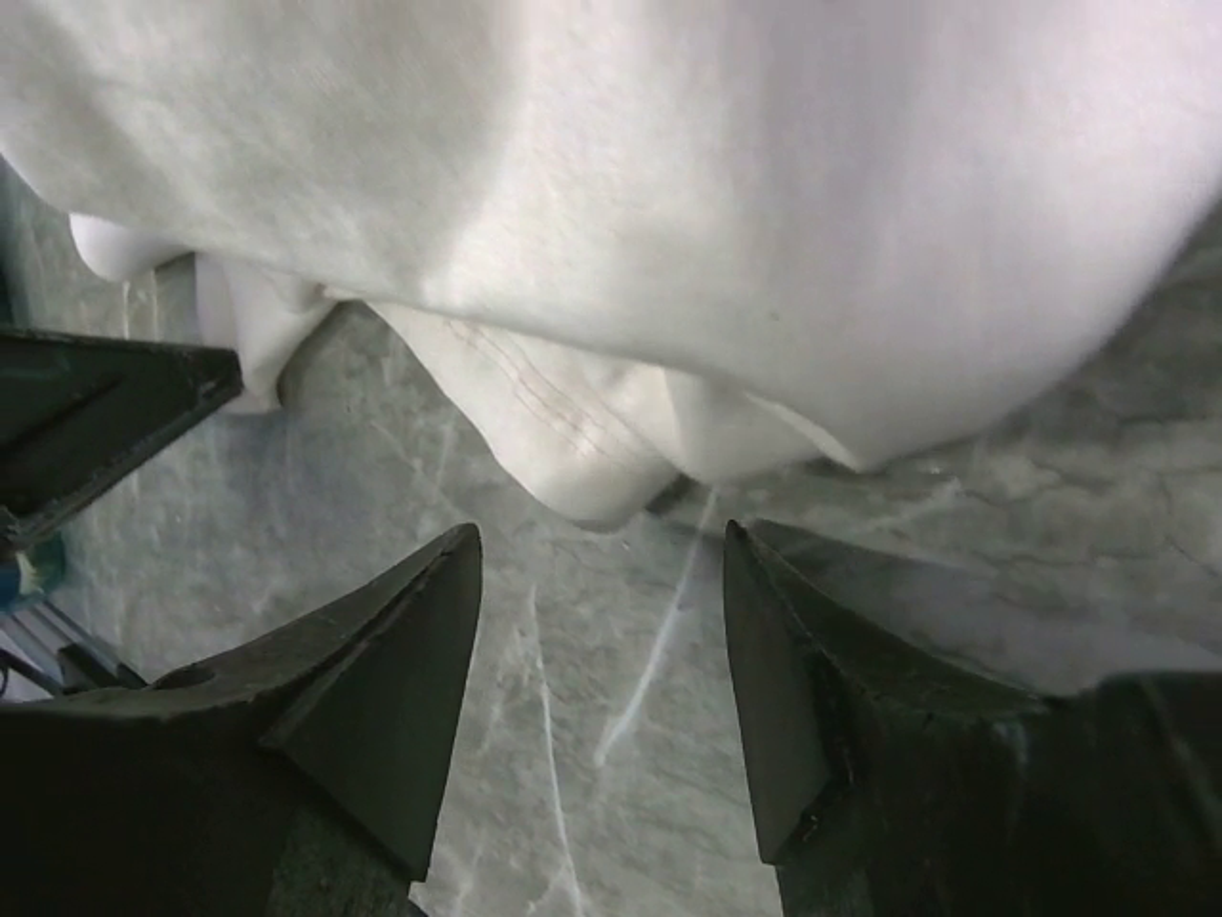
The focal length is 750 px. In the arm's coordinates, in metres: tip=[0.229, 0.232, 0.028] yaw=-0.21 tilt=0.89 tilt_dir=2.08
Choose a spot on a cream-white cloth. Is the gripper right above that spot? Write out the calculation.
Cream-white cloth: pixel (711, 239)
Going straight down, the gripper lands at: (657, 522)
Offset right in the picture ≈ 0.057 m
Offset up in the picture ≈ 0.056 m
Picture right, in the arm's axes = (cos(yaw), sin(yaw)) = (cos(-0.21), sin(-0.21)) = (0.978, -0.208)
Picture up, in the arm's axes = (-sin(yaw), cos(yaw)) = (0.208, 0.978)
Move = offset right × picture right + offset up × picture up = 0.057 × (0.978, -0.208) + 0.056 × (0.208, 0.978) = (0.067, 0.043) m
New position = tip + move = (0.229, 0.232) + (0.067, 0.043) = (0.296, 0.275) m
Length of the move = √(0.067² + 0.043²) = 0.080 m
Lined up (within 0.02 m)? 0.080 ≥ 0.02, so no
